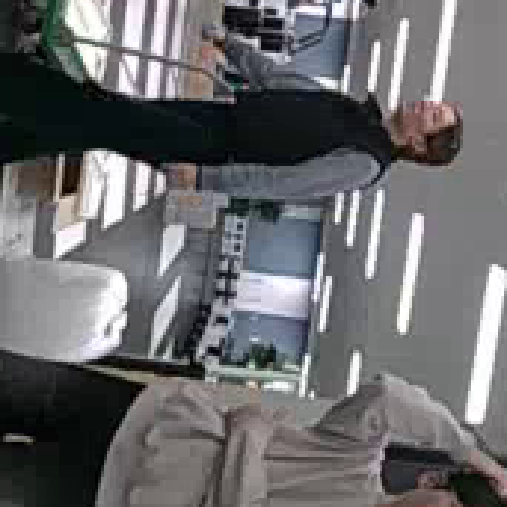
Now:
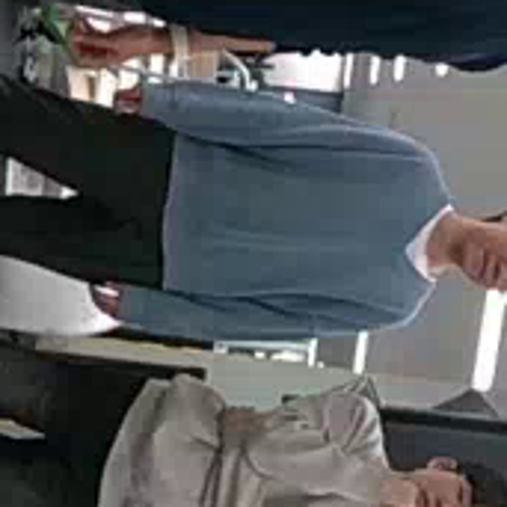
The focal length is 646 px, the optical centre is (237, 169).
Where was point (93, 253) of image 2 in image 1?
moved
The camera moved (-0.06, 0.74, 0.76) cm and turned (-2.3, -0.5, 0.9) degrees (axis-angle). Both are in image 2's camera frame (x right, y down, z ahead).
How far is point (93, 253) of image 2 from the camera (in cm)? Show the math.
Same point in image 1: it moved, so can't triangulate
Depth by eye ~ 143.1 cm
